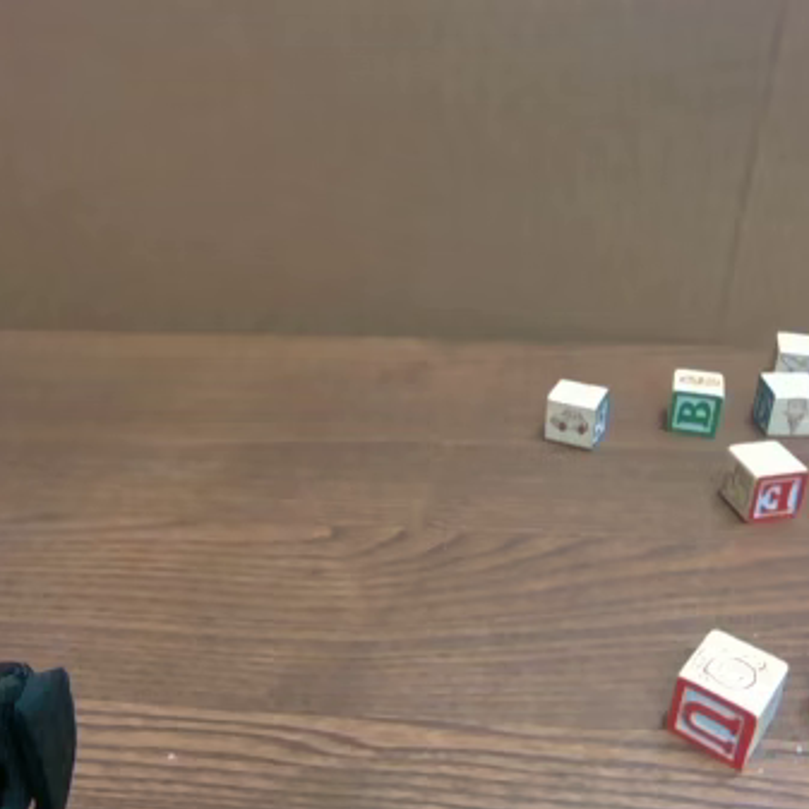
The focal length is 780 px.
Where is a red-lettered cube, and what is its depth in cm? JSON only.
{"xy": [728, 692], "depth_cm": 27.2}
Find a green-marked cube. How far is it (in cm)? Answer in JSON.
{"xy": [697, 385], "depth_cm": 47.9}
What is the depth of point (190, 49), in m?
0.566
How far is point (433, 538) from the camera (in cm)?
40.0
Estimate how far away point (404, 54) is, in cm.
54.3
